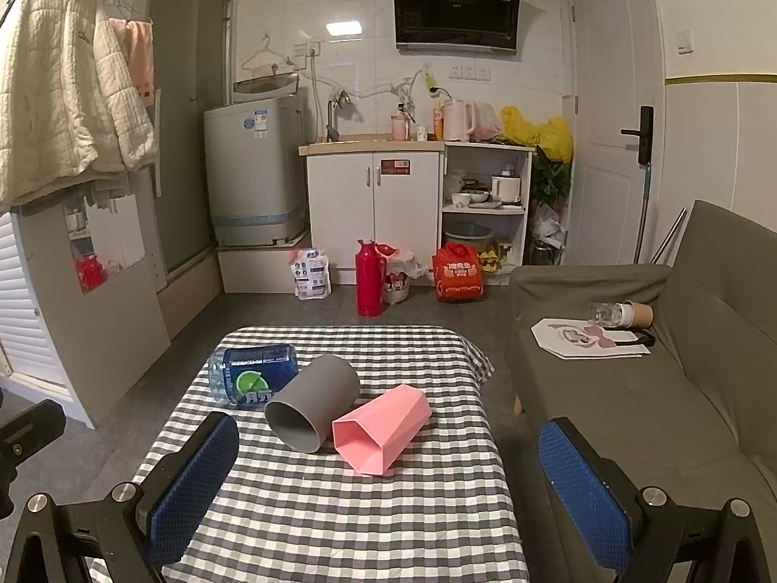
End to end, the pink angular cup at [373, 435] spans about 11 cm.
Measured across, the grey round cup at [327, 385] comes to 6 cm.
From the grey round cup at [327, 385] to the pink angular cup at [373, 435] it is 9 cm.
